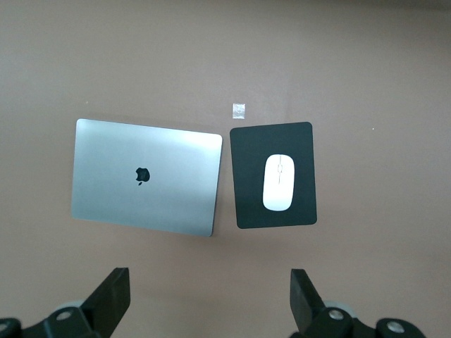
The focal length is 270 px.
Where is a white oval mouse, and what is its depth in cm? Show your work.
Position in the image: (279, 183)
Opposite edges: (276, 211), (281, 154)
Size in pixels = √((281 − 276)² + (211 − 154)²) = 57 px
Real size ≈ 11.6 cm
Distance = focal length × real size / size in pixels = 270 × 11.6 / 57 = 54.9 cm
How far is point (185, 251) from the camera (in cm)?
58.0
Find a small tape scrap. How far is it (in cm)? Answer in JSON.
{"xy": [239, 110], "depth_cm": 54.4}
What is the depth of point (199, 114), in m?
0.550
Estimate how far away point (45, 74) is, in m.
0.564
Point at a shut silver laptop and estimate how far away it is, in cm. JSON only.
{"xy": [144, 176], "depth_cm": 55.9}
